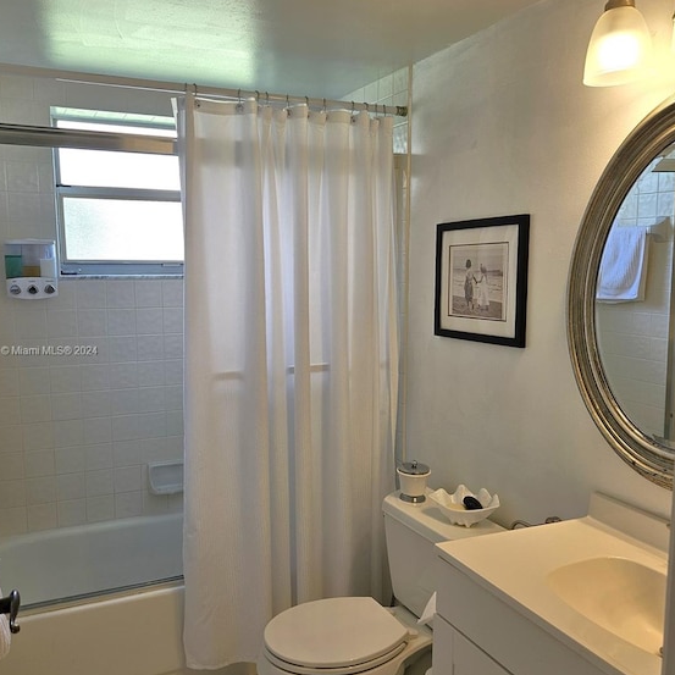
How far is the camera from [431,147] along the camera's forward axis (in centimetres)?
251

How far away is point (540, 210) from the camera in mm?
1992

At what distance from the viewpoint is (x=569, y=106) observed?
1871 mm

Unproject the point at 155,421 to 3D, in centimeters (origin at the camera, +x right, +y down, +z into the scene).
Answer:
(-91, 42, 334)

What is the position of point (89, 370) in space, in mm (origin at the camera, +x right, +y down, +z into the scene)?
(-1185, 158, 3189)

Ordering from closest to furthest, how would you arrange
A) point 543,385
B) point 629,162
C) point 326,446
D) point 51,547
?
point 629,162 < point 543,385 < point 326,446 < point 51,547

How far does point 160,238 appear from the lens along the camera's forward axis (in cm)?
340

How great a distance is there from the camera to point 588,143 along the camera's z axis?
1.81m

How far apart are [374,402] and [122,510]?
1533 millimetres

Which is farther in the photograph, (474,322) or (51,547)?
(51,547)

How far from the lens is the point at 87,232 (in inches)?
127

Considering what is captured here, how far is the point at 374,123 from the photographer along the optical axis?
2.56 metres

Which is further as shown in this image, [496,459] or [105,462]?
[105,462]

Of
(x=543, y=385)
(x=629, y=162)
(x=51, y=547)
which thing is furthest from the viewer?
(x=51, y=547)

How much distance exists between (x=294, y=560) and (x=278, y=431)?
540 mm

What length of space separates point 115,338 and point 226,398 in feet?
3.57

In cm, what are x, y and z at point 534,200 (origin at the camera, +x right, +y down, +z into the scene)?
(59, -41, 201)

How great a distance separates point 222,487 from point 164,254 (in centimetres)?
146

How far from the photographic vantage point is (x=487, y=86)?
2.19 meters

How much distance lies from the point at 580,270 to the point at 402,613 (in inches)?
51.1

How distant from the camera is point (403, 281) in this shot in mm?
2720

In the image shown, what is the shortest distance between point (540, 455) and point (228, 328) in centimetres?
113
